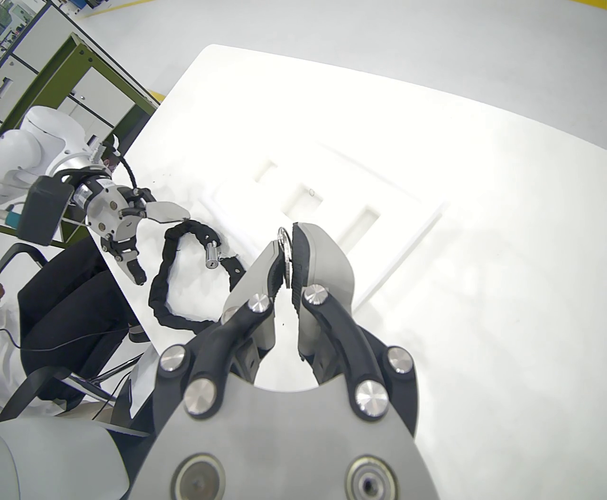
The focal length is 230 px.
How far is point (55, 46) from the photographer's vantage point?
4.127ft

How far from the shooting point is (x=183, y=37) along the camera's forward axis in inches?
90.12

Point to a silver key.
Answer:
(282, 232)

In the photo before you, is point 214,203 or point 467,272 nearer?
point 467,272

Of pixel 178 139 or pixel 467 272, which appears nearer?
pixel 467 272

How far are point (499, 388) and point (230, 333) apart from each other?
29.7cm

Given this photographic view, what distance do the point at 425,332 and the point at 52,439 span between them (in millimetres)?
548

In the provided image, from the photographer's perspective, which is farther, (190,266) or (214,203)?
(190,266)

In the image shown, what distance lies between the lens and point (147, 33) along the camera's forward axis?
110.64 inches

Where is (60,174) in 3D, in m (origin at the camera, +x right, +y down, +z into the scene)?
(-0.277, -0.084, 0.264)

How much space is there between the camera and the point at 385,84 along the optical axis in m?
0.354

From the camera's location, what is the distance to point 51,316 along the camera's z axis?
621 millimetres

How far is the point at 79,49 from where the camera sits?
1.970ft

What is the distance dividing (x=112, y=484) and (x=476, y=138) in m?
0.747

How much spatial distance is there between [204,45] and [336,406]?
285.1cm

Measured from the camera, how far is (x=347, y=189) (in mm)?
302

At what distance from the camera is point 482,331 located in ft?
0.757

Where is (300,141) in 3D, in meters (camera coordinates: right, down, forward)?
(0.014, -0.160, 0.356)
